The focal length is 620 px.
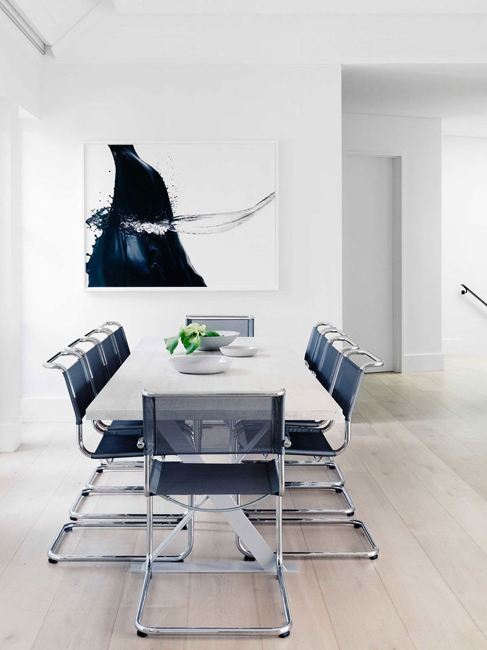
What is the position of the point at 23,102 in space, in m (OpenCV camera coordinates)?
(-1.47, -1.49, 4.13)

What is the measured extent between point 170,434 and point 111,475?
65.9 inches

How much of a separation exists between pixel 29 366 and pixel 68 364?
11.2 inches

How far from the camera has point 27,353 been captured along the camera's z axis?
15.1ft

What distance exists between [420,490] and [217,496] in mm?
1441

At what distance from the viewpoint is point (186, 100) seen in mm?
4496

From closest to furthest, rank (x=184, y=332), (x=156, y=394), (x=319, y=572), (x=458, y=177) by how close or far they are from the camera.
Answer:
(x=156, y=394), (x=319, y=572), (x=184, y=332), (x=458, y=177)

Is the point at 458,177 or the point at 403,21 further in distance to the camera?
the point at 458,177

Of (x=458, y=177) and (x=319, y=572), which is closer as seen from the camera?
(x=319, y=572)

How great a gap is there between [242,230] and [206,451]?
2.77 m

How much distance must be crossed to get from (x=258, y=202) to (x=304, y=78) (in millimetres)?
954

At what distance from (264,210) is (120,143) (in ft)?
3.75

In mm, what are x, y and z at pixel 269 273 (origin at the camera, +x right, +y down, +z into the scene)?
(195, -383, 4559)

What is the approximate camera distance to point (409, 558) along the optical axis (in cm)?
246

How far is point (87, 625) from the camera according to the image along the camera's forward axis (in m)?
2.00

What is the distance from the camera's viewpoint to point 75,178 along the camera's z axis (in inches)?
178

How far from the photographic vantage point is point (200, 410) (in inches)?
76.4

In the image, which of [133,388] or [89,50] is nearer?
[133,388]

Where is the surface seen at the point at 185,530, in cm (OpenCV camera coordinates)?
(-26, 91, 276)

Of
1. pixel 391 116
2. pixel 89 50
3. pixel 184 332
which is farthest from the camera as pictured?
pixel 391 116

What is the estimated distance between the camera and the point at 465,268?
26.7 ft

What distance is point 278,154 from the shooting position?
4.52m

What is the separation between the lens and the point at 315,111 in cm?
453
